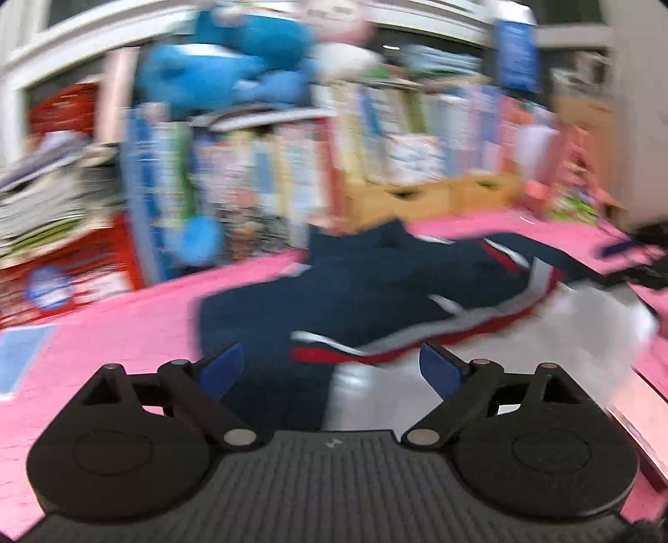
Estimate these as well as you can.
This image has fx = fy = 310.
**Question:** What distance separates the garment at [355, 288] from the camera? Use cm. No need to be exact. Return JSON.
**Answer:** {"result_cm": 33}

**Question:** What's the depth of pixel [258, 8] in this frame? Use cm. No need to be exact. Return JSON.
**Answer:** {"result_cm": 39}

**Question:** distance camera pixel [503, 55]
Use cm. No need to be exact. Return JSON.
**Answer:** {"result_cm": 57}

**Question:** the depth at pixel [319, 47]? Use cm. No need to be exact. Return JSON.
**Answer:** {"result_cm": 51}

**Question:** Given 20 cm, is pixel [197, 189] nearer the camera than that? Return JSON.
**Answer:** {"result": false}

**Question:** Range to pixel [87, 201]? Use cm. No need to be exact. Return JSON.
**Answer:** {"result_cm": 31}

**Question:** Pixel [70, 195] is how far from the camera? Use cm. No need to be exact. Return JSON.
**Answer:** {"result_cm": 29}

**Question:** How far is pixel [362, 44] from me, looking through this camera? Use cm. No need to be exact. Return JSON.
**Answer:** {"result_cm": 53}

